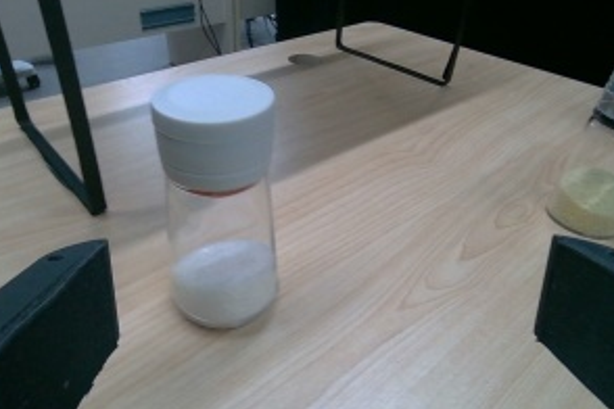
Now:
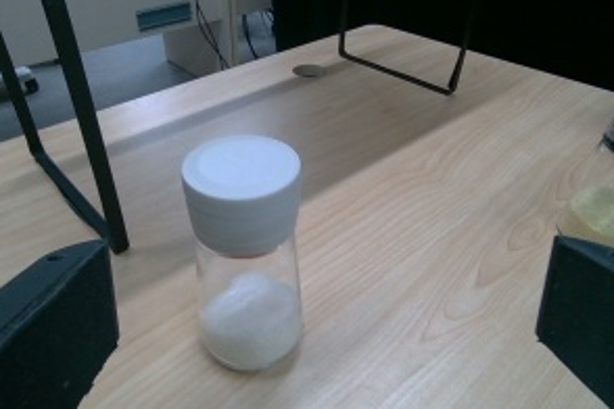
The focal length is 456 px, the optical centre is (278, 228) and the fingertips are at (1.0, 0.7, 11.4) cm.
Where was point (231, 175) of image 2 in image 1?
[202, 103]
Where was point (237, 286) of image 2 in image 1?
[209, 239]
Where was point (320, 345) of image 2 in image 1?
[295, 308]
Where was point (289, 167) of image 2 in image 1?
[262, 99]
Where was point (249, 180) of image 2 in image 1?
[220, 107]
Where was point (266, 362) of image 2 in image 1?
[237, 318]
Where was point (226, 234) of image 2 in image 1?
[195, 164]
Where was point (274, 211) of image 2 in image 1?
[246, 140]
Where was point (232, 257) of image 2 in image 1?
[202, 194]
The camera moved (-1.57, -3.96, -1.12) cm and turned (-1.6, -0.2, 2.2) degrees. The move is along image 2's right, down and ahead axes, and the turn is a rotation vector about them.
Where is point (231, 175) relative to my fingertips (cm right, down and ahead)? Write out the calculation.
Match in image 1: (202, 103)
Lens distortion: small
With the camera's turn undone = (202, 103) rotated by (1.6, 0.2, -2.2) degrees = (198, 92)
Disparity in y = 92 − 175 = -83 px
Pixels from centre = 92 − 228 = -136 px
Depth = (focal length × move down − pixels from centre × move ahead) ÷ disparity = (456 × (-3.96) − (-136) × (-1.12)) ÷ (-83) = (-1805.76 − 152.32) ÷ (-83) = -1958.08 ÷ (-83) = 23.6 cm
Right of the camera = (x − centre x) × depth ÷ focal length = (231 − 278) × 23.6 ÷ 456 = -2.4 cm
Down from the camera = (y − centre y) × depth ÷ focal length = (175 − 228) × 23.6 ÷ 456 = -2.7 cm
Offset = (right, down, depth) − fingertips = (-2.4, -2.7, 23.6) − (1.0, 0.7, 11.4) = (-3.4, -3.4, 12.2) cm
If I closed now, would that point be between the fingertips? no
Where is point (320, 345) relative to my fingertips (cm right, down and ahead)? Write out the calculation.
Match in image 1: (295, 308)
Lens distortion: small
With the camera's turn undone = (295, 308) rotated by (1.6, 0.2, -2.2) degrees = (299, 294)
Disparity in y = 294 − 345 = -51 px
Pixels from centre = 294 − 228 = 66 px
Depth = (focal length × move down − pixels from centre × move ahead) ÷ disparity = (456 × (-3.96) − 66 × (-1.12)) ÷ (-51) = (-1805.76 − (-73.92)) ÷ (-51) = -1731.84 ÷ (-51) = 34.0 cm
Right of the camera = (x − centre x) × depth ÷ focal length = (320 − 278) × 34.0 ÷ 456 = 3.1 cm
Down from the camera = (y − centre y) × depth ÷ focal length = (345 − 228) × 34.0 ÷ 456 = 8.7 cm
Offset = (right, down, depth) − fingertips = (3.1, 8.7, 34.0) − (1.0, 0.7, 11.4) = (2.1, 8.0, 22.6) cm
If I closed now, would that point be between the fingertips? no
